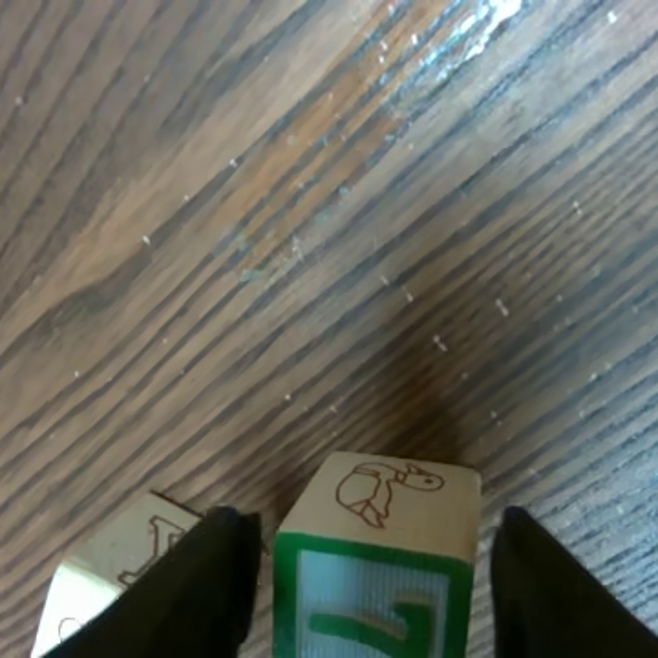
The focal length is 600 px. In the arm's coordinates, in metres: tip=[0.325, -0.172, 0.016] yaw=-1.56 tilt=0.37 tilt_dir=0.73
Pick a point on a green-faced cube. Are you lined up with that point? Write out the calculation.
Green-faced cube: at (371, 594)
Spot straight below the gripper: (349, 540)
Error right in the image ≈ 0.005 m
Error up in the image ≈ -0.003 m
Image right, in the arm's axes = (cos(yaw), sin(yaw)) = (cos(-1.56), sin(-1.56)) = (0.011, -1.000)
Image up, in the arm's axes = (-sin(yaw), cos(yaw)) = (1.000, 0.011)
Move = error right * image right + error up * image up = 0.005 * (0.011, -1.000) + (-0.003) * (1.000, 0.011) = (-0.003, -0.005) m
New position = tip + move = (0.325, -0.172) + (-0.003, -0.005) = (0.322, -0.177) m
Distance to move = sqrt((-0.003)^2 + (-0.005)^2) = 0.006 m
Lined up (within 0.02 m)? 0.006 < 0.02, so yes
